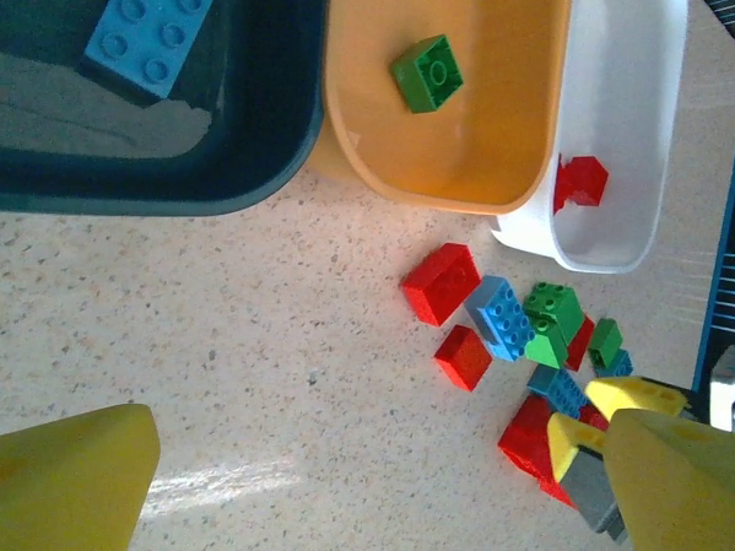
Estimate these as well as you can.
gripper too close to the blue brick at 150,22. which way should it move sideways, left or right?
right
Does the blue brick at 150,22 need to move down or up in the image so that it reaches the orange-yellow tub at 473,157?
down
Is your hand currently to the left of the green lego at 428,77? (yes/no)
yes
